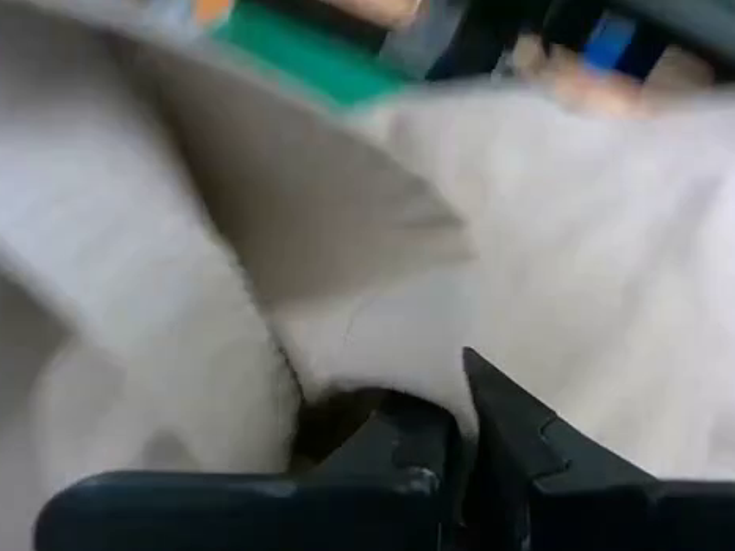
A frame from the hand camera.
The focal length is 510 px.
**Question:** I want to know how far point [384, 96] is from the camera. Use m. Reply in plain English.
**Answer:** From the lens, point [384, 96] is about 0.452 m away.

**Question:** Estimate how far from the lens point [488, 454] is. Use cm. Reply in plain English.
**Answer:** Along the camera's viewing axis, point [488, 454] is 7.1 cm out.

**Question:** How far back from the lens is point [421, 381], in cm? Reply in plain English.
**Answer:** Point [421, 381] sits 8.3 cm from the camera.

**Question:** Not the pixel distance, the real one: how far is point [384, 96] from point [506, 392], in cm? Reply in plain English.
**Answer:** A straight line from point [384, 96] to point [506, 392] would be 41.1 cm long.

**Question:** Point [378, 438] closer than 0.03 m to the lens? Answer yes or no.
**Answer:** no

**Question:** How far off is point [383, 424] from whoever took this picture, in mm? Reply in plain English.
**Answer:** The distance between the lens and point [383, 424] is 70 mm.

